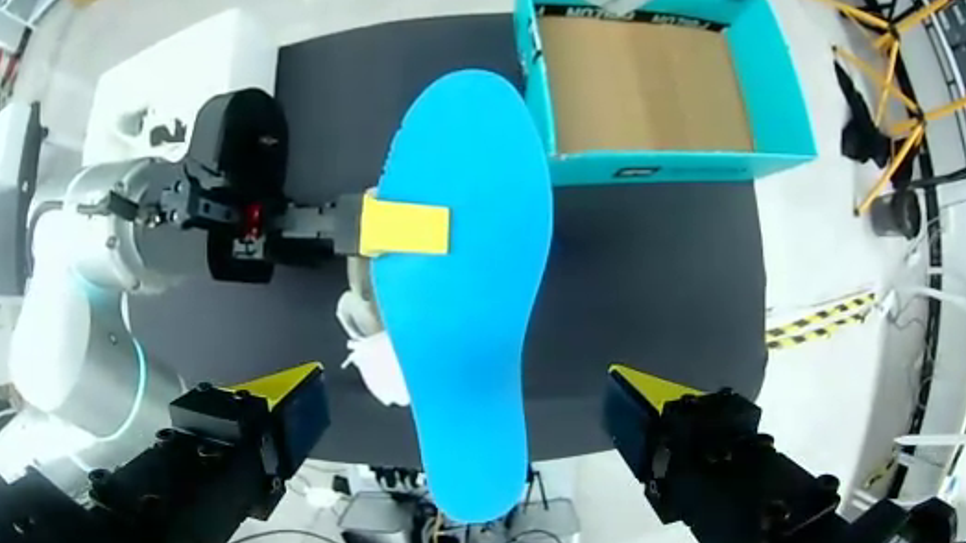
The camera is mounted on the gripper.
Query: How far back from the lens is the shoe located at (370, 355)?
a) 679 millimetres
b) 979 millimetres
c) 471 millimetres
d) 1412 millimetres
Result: c
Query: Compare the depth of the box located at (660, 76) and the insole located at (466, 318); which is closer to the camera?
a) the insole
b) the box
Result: a
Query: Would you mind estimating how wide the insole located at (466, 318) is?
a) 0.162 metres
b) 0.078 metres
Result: b
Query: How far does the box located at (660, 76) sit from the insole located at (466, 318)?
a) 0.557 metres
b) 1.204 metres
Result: a
